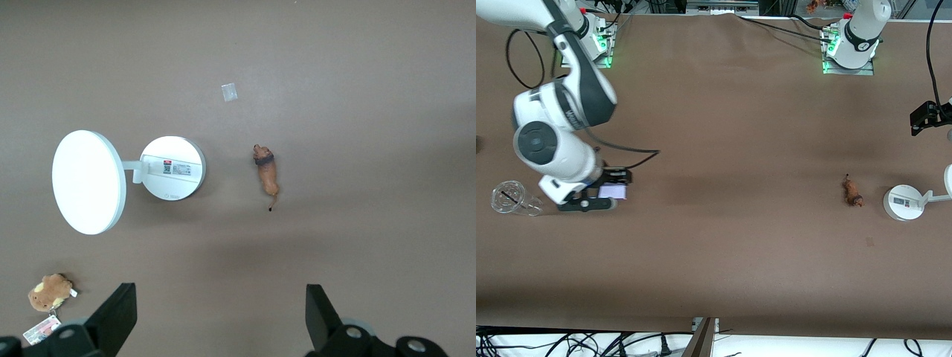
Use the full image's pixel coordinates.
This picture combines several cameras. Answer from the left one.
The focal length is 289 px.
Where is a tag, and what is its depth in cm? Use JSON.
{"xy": [43, 329], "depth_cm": 60.9}
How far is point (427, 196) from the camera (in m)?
0.531
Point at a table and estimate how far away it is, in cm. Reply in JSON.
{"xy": [219, 316], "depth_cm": 59.2}
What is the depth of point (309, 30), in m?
0.507
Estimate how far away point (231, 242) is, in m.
0.569
